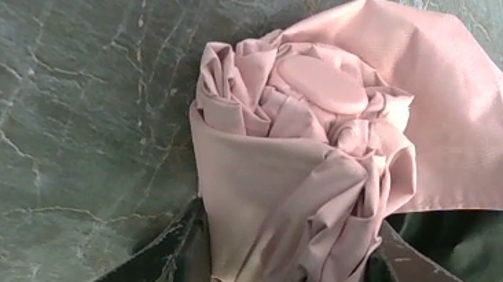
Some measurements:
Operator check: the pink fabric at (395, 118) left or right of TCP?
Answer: right
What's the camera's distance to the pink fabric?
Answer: 13.1 centimetres
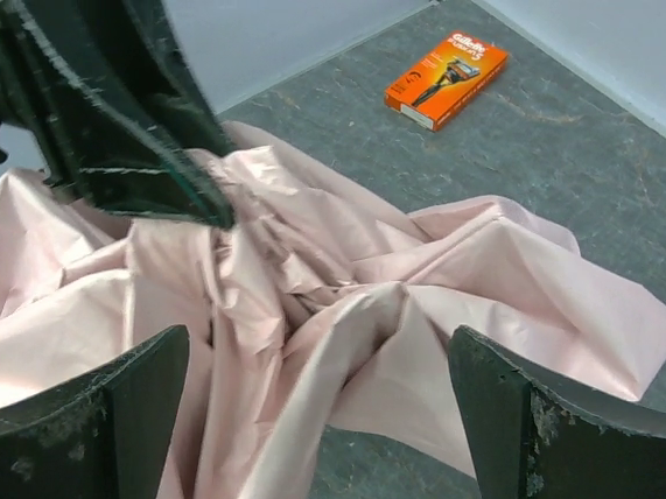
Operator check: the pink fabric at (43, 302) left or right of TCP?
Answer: left
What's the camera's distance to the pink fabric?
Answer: 20.8 centimetres
